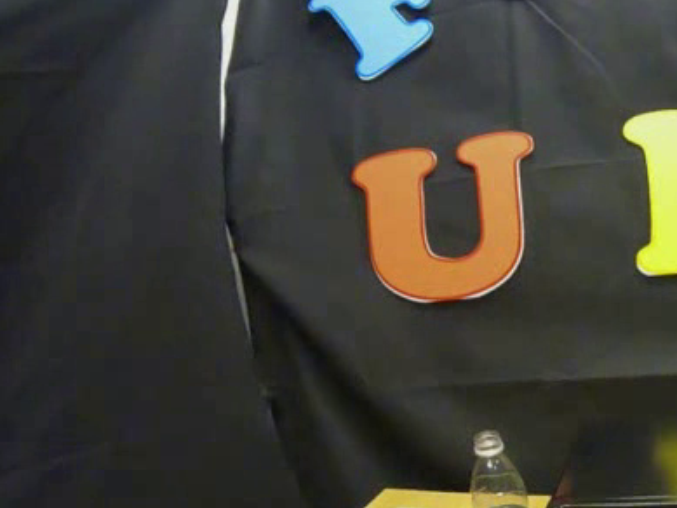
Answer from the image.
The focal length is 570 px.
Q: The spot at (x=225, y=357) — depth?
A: Roughly 1.009 metres.
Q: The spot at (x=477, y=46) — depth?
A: Roughly 0.910 metres.
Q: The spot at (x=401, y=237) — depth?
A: Roughly 0.953 metres.
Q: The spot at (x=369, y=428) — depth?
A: Roughly 0.990 metres.
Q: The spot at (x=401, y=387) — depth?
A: Roughly 0.939 metres.
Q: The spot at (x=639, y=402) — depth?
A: Roughly 0.708 metres.
